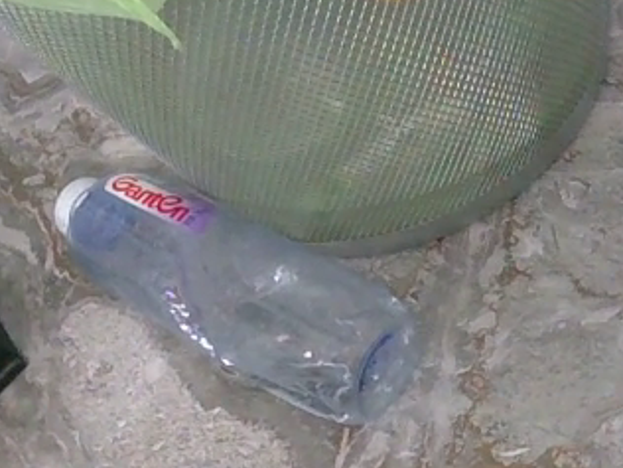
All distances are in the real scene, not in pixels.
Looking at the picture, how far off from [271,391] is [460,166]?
11.0cm

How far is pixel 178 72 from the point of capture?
0.22 metres

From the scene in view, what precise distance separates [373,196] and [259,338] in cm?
6.7

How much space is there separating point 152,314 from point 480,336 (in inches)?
5.22

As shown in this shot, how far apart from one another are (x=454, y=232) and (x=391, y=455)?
0.09 meters

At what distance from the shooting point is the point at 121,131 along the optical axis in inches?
16.94

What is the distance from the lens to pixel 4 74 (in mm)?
502

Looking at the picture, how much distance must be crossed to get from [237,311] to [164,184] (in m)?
0.08

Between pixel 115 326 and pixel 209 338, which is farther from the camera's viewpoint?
pixel 115 326

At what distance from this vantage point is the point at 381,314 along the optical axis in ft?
0.88

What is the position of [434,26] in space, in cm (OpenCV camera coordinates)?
(3.5, -6.0, 21.9)

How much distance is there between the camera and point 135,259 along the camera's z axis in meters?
0.31

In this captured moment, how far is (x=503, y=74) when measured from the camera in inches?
10.03

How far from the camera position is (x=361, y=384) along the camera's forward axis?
267 mm

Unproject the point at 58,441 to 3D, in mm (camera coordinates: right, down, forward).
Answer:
(-114, 93, 349)

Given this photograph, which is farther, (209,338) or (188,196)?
(188,196)

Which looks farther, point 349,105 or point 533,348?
point 533,348

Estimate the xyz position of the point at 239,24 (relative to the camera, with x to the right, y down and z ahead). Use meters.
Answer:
(-0.018, -0.054, 0.195)

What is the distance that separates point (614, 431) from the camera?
261mm

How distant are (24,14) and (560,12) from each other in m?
0.17

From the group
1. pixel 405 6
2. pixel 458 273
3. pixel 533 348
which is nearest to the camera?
pixel 405 6

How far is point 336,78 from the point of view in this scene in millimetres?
223

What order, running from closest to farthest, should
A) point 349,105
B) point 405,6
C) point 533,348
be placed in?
1. point 405,6
2. point 349,105
3. point 533,348
